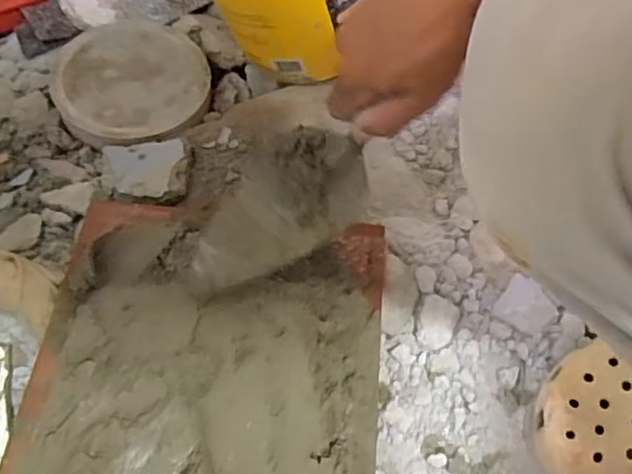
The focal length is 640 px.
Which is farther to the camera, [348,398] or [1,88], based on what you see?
[1,88]

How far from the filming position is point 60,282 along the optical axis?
0.541m

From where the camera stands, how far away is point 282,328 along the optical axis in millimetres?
486

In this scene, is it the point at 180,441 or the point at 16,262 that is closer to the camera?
the point at 180,441

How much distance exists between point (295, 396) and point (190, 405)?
0.073 m

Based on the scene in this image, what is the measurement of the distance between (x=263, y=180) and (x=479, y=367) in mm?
229

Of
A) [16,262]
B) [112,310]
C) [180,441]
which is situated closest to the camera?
[180,441]

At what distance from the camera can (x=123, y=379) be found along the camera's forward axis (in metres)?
0.469

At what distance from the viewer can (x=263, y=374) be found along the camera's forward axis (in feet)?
1.557

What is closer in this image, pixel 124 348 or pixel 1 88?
pixel 124 348

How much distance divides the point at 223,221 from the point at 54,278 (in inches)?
6.05

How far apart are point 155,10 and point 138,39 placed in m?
0.082

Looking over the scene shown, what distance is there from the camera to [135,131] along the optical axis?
2.092 feet

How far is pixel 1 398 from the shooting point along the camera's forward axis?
485mm

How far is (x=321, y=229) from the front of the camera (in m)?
0.479

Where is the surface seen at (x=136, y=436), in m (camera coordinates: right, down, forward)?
(-0.117, 0.132, 0.439)

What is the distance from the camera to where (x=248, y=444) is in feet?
1.488

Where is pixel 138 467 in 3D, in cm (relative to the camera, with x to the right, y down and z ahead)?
(-11.4, 15.1, 43.4)

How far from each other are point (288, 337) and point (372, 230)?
0.127 metres

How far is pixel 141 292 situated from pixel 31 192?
0.627 ft

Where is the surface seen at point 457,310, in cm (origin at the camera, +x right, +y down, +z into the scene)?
(11.9, 6.2, 52.7)

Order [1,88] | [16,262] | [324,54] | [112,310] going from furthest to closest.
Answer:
1. [1,88]
2. [324,54]
3. [16,262]
4. [112,310]

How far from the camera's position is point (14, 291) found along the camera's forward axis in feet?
1.746
